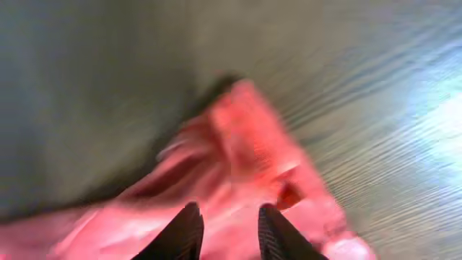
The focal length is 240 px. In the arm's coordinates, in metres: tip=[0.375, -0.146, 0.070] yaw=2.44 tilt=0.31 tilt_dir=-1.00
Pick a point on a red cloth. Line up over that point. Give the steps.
Red cloth: pixel (260, 177)
Spot straight below the gripper: (259, 148)
Error right in the image ≈ 0.002 m
Error up in the image ≈ -0.021 m
Image right, in the arm's axes = (cos(yaw), sin(yaw)) = (cos(2.44), sin(2.44)) = (-0.764, 0.645)
Image up, in the arm's axes = (-sin(yaw), cos(yaw)) = (-0.645, -0.764)
Move = error right × image right + error up × image up = 0.002 × (-0.764, 0.645) + (-0.021) × (-0.645, -0.764) = (0.012, 0.017) m
New position = tip + move = (0.375, -0.146) + (0.012, 0.017) = (0.387, -0.129) m
Distance to move = √(0.012² + 0.017²) = 0.021 m
Lined up before the move (within 0.02 m)? 0.021 ≥ 0.02, so no
